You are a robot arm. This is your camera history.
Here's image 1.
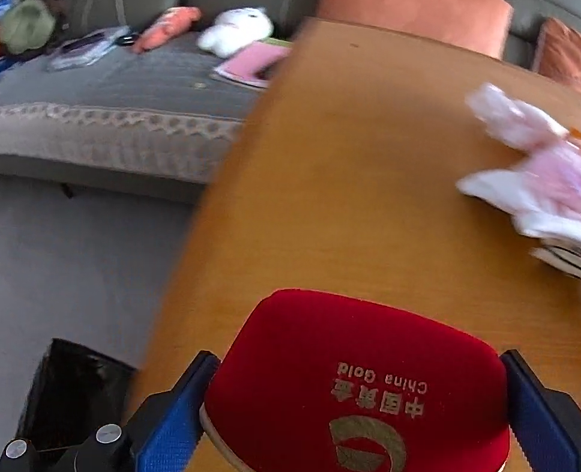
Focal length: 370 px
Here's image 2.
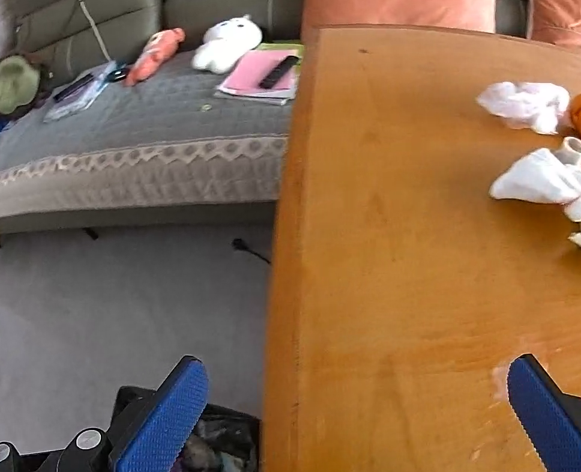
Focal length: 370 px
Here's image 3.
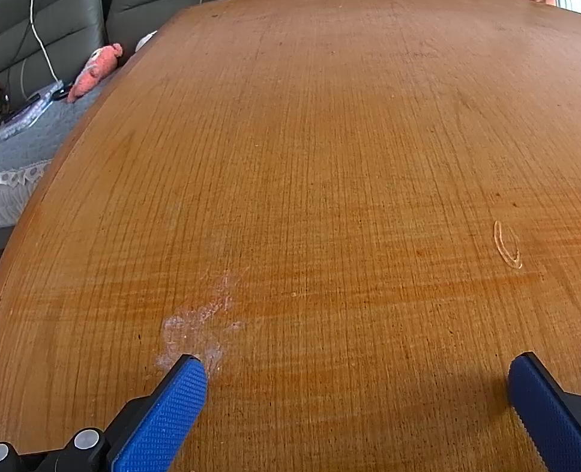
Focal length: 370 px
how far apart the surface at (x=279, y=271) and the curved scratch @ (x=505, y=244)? Roughly 9 cm.
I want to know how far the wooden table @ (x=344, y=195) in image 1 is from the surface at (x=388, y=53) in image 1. Roughly 27 cm.
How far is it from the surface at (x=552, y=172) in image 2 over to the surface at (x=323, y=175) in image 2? Roughly 18 cm.
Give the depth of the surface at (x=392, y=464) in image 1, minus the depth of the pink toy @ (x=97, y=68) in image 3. -90 cm.
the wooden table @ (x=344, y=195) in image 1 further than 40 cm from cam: No.
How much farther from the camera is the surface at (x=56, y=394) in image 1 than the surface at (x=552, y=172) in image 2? 38 cm.
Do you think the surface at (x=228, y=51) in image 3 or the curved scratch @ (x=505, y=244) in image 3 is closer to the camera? The curved scratch @ (x=505, y=244) in image 3.
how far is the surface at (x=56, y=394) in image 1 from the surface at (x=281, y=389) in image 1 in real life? Roughly 77 cm.
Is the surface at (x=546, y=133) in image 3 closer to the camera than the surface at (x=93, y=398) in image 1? Yes.
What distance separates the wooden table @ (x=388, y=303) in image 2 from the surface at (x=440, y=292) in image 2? Roughly 3 cm.
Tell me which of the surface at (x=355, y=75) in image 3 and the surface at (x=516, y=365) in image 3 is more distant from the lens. The surface at (x=355, y=75) in image 3.
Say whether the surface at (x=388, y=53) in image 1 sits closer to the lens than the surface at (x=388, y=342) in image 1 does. No.
